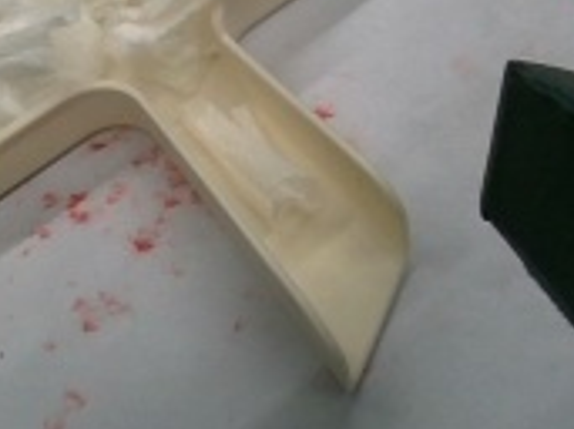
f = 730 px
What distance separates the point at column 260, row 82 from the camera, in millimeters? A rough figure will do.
158 millimeters
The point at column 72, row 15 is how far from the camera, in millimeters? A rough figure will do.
153 millimeters
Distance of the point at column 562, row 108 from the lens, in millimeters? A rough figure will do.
92 millimeters
